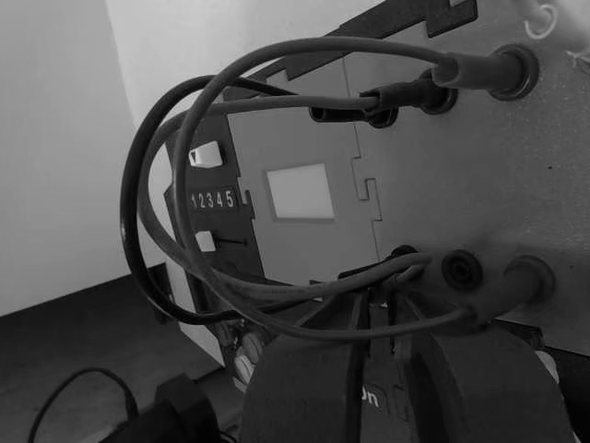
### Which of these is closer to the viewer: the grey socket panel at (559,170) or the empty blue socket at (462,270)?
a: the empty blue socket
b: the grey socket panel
b: the grey socket panel

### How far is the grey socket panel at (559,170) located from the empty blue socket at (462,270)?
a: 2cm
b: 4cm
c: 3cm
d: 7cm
b: 4cm

